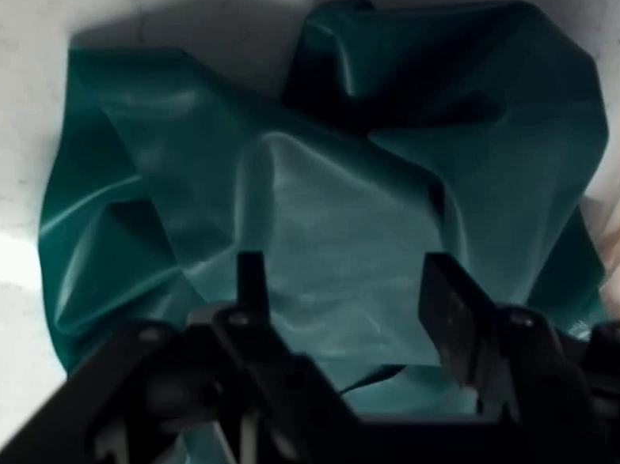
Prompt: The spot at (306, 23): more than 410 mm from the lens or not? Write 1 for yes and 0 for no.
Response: 0

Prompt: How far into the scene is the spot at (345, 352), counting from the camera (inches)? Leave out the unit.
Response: 9.1

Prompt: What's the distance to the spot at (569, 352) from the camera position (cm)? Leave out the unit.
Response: 12.8

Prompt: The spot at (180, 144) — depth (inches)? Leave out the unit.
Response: 7.2

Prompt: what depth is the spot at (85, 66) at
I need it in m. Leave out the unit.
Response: 0.175

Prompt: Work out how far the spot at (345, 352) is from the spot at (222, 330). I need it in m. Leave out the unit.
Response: 0.118

